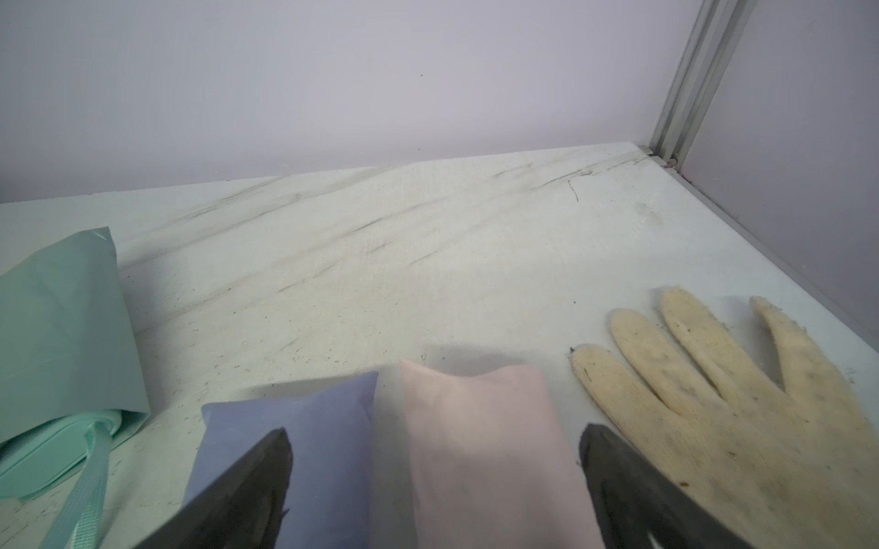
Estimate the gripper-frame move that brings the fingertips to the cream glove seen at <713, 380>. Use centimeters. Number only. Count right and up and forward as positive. (14.7, -3.4, 6.1)
